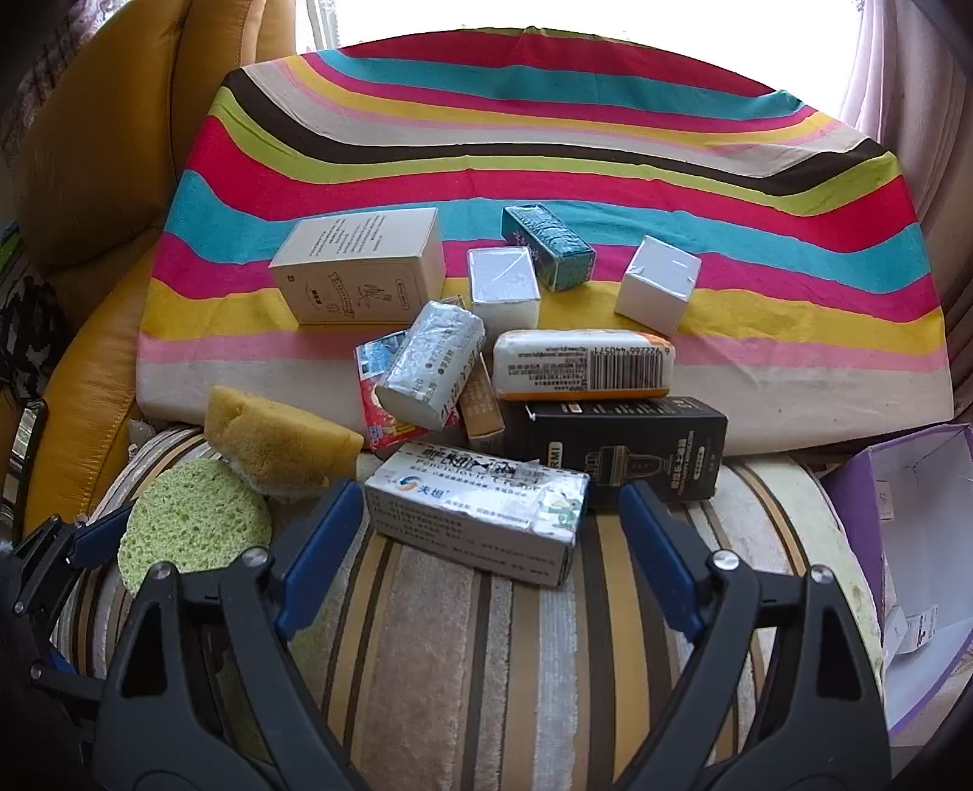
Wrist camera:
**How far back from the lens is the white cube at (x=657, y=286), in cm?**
18.5cm

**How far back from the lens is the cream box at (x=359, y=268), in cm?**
18.1cm

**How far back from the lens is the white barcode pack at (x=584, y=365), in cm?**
14.2cm

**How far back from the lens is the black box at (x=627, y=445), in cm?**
13.2cm

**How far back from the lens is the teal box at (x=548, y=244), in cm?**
21.1cm

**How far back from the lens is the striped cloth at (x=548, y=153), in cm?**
35.9cm

